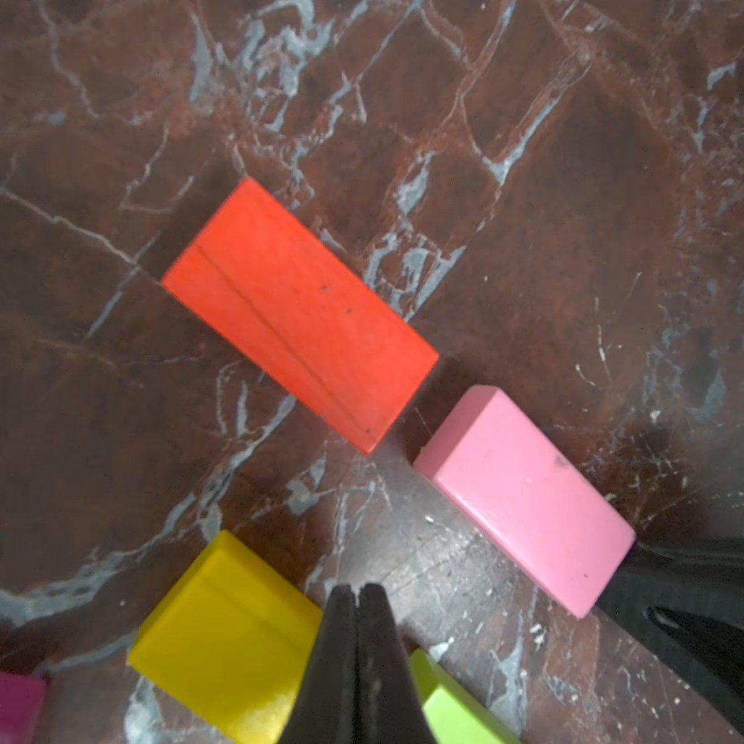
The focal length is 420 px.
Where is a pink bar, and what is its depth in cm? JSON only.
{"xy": [526, 499], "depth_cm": 11.0}
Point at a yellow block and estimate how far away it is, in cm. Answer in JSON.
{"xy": [226, 635], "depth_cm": 9.4}
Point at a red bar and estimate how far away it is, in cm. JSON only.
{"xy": [301, 312], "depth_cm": 9.5}
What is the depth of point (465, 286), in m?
0.121
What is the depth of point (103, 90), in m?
0.098
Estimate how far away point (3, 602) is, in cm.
9.5
